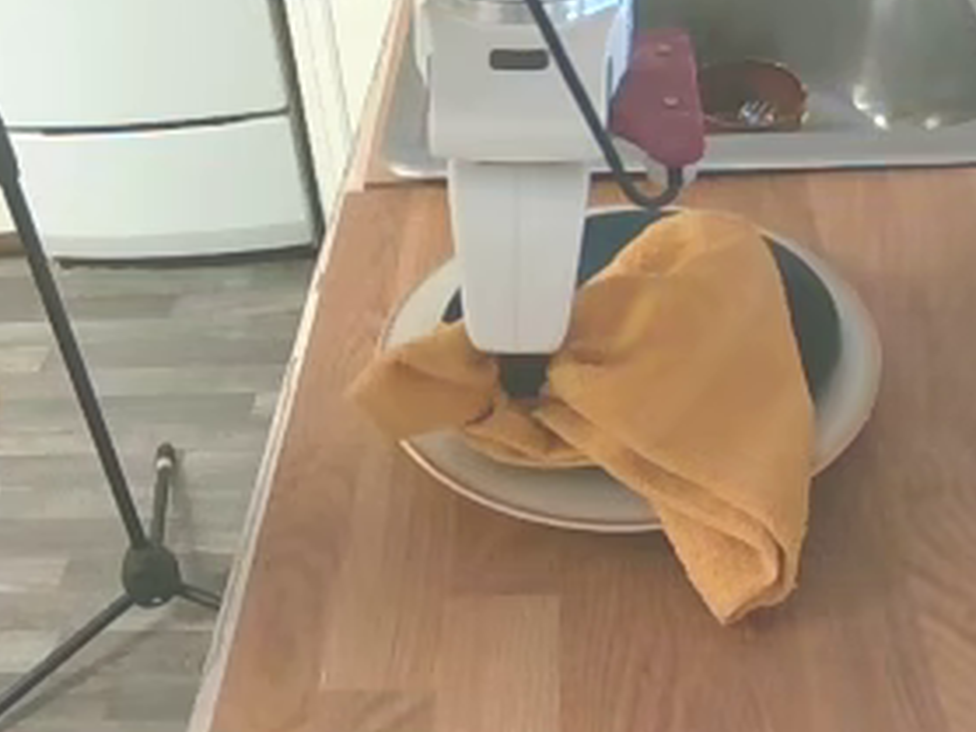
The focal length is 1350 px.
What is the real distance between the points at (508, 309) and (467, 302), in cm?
1.6
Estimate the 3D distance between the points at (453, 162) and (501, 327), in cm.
6.5
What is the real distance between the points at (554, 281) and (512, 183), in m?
0.04
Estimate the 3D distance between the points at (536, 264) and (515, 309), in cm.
2.1
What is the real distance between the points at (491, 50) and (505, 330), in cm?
10.5
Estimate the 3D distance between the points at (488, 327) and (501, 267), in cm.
2.7
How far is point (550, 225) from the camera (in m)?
0.49
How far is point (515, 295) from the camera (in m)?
0.50
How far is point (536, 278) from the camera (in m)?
0.50
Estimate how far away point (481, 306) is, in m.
0.51
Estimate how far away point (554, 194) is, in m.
0.49
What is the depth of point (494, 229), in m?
0.49
